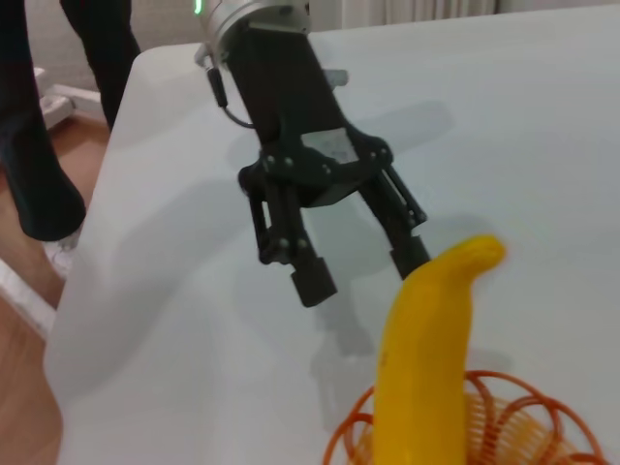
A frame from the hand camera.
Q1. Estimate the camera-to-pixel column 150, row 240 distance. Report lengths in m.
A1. 0.410

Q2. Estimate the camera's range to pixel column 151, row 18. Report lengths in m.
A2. 1.746

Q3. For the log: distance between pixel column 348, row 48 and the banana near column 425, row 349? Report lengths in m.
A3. 0.426

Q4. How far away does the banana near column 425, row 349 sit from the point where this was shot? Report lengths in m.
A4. 0.226

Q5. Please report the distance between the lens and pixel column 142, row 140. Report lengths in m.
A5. 0.498

